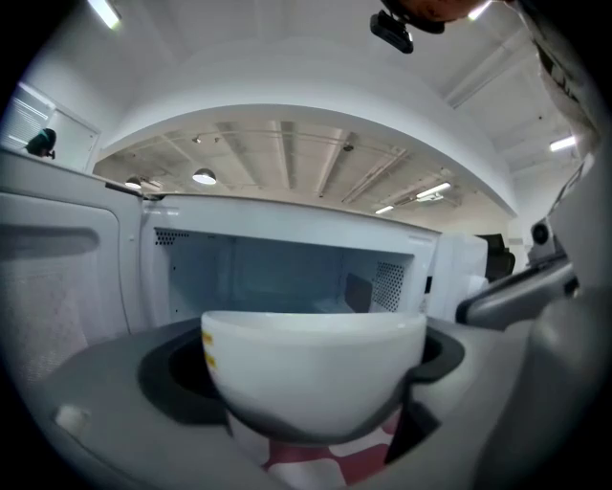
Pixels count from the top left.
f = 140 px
Range to the surface at (176, 282), in millimeters? -> 148 millimetres.
Estimate the camera's range to the surface at (194, 158). Report lengths in millimeters. -> 3314 millimetres.
Estimate the distance from the camera to the surface at (206, 280). Report lengths in millimeters. -> 237 millimetres.
What's the camera depth reading for the surface at (206, 172), in millimeters? -> 2343 millimetres.
What's the camera depth reading for the surface at (196, 304), in millimeters? -> 196 millimetres.
Give me the depth of the surface at (428, 274). Report lengths in millimeters. -> 140 millimetres.
